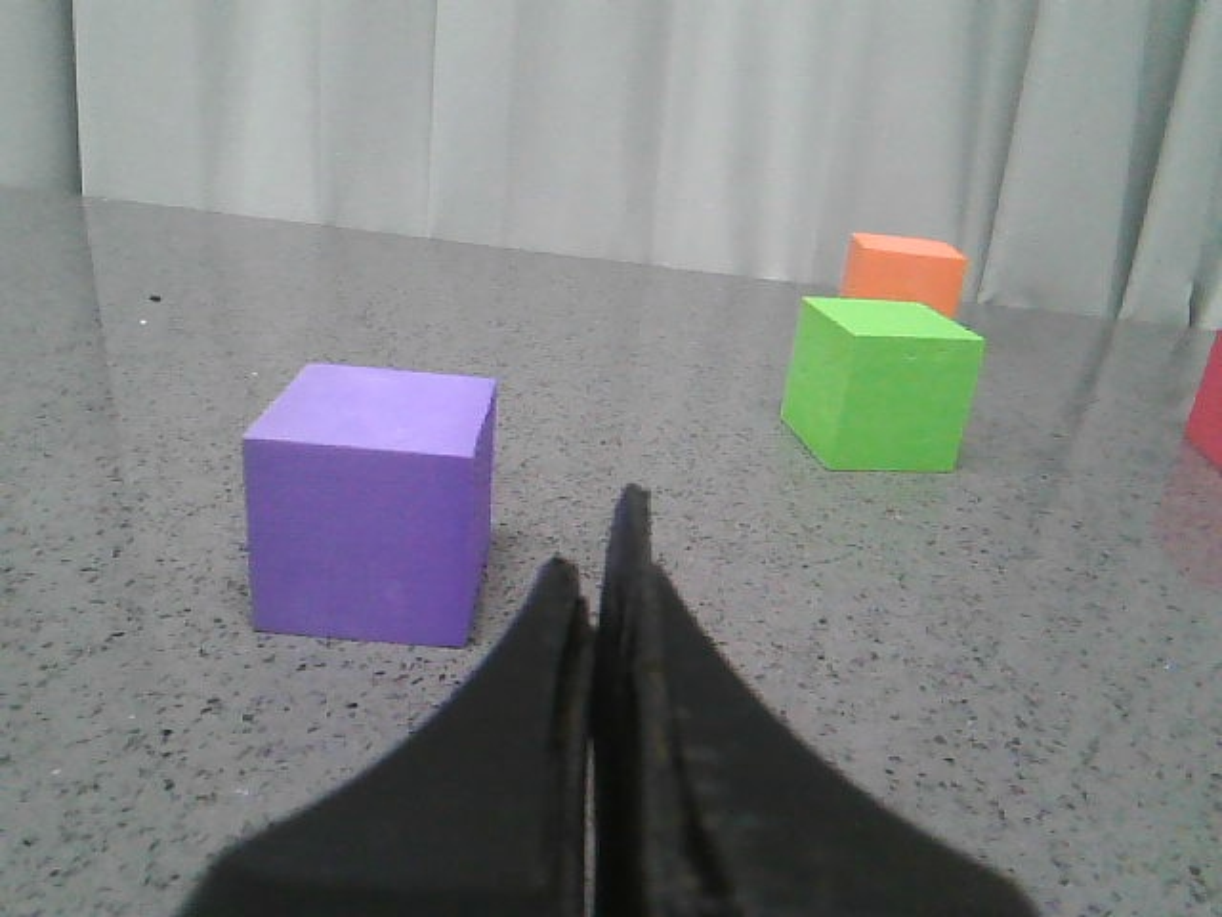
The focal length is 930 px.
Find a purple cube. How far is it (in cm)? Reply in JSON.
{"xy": [367, 459], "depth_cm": 24.2}
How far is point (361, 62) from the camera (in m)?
0.72
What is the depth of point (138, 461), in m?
0.35
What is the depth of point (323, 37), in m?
0.71
